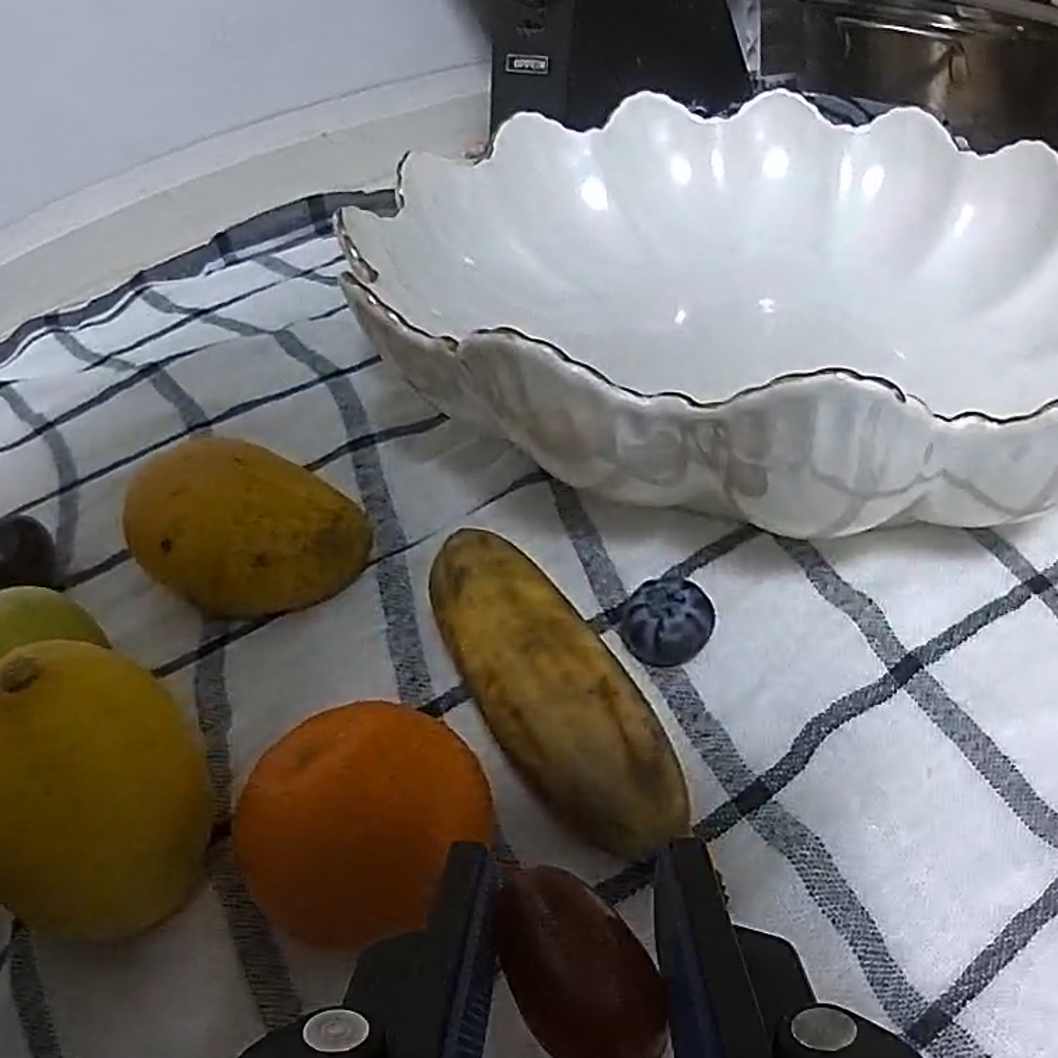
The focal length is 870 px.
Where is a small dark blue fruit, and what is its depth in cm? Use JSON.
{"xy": [667, 620], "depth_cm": 19.3}
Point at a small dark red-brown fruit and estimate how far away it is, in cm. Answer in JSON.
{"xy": [580, 974], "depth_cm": 10.4}
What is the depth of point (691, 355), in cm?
28.8
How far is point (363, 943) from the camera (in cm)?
13.7
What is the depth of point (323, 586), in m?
0.214
